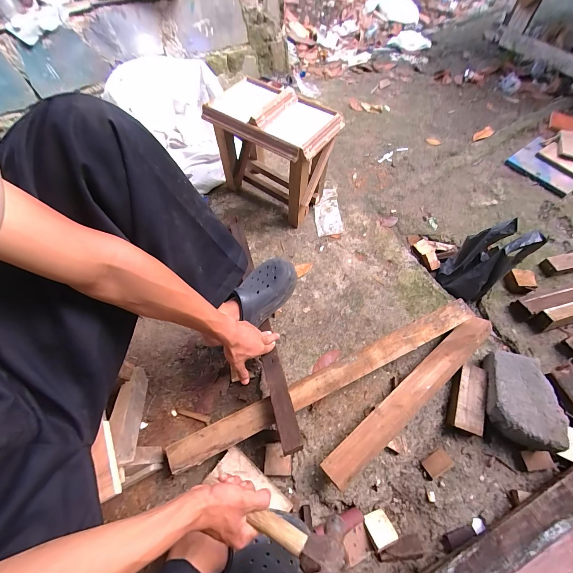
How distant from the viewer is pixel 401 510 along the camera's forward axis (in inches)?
24.35

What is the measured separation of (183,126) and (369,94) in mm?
986

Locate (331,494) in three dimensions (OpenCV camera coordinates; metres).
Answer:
(0.099, 0.455, 0.611)

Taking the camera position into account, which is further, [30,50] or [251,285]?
[30,50]

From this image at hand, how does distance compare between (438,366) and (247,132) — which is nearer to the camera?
(438,366)

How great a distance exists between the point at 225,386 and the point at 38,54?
141.1 cm

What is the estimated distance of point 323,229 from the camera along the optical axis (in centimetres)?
99.4

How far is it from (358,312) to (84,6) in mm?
1526

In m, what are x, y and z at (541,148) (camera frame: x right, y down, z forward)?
(1.048, -0.567, 1.149)

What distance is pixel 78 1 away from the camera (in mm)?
1059

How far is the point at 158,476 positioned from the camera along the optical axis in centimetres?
64.5

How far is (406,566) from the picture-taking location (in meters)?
0.562

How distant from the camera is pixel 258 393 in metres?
0.727

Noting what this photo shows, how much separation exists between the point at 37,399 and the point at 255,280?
0.434 meters

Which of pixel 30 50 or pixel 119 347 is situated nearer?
pixel 119 347

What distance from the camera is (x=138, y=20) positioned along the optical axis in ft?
3.793

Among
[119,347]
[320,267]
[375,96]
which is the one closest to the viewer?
[119,347]

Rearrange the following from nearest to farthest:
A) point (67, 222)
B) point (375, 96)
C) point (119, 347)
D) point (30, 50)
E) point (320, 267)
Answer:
point (67, 222)
point (119, 347)
point (320, 267)
point (30, 50)
point (375, 96)

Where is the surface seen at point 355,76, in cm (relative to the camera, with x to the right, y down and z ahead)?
(38.9, -117.6, 156.6)

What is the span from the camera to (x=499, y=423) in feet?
2.045

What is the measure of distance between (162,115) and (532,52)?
2068 mm

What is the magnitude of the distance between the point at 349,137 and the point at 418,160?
32.3cm

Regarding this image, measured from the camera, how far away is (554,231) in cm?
98.0
